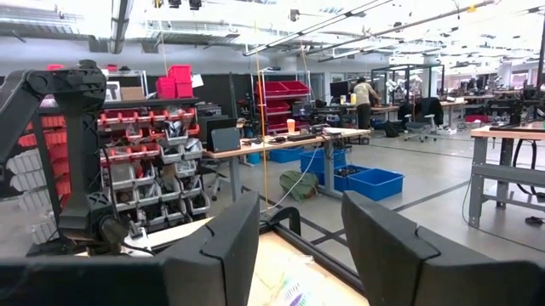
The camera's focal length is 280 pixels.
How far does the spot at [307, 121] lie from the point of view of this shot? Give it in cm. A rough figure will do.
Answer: 363 centimeters.
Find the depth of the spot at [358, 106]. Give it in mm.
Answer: 4919 millimeters.
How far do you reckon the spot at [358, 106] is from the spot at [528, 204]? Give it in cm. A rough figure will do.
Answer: 310 centimeters.
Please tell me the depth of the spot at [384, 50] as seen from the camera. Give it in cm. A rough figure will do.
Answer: 563 centimeters.
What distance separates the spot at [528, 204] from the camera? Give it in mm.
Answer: 2121 millimeters.
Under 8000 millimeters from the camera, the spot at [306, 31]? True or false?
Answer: True.
